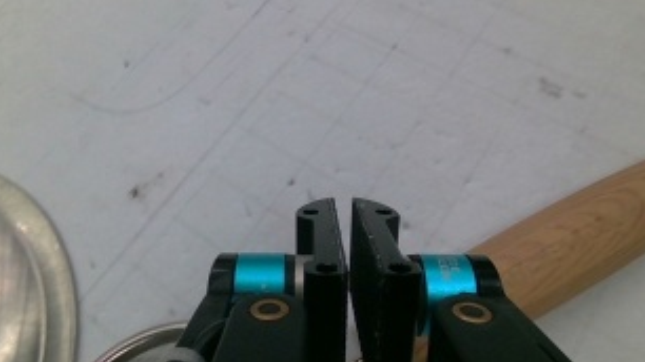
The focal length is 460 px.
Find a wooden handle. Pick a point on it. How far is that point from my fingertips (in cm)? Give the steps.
Where the fingertips would meet: at (341, 242), depth ≈ 11.2 cm
Wooden handle: at (591, 234), depth ≈ 12.0 cm
Forward = object depth - fingertip depth = 12.0 - 11.2 = 0.8 cm
Right of the fingertips ≈ 6.7 cm
Down from the fingertips ≈ -0.2 cm
Total distance = sqrt(forward^2 + right^2 + down^2) = sqrt(0.8^2 + 6.7^2 + (-0.2)^2) = 6.8 cm
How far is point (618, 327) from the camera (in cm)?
12.2
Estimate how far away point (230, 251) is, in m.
0.140
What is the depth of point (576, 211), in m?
0.124
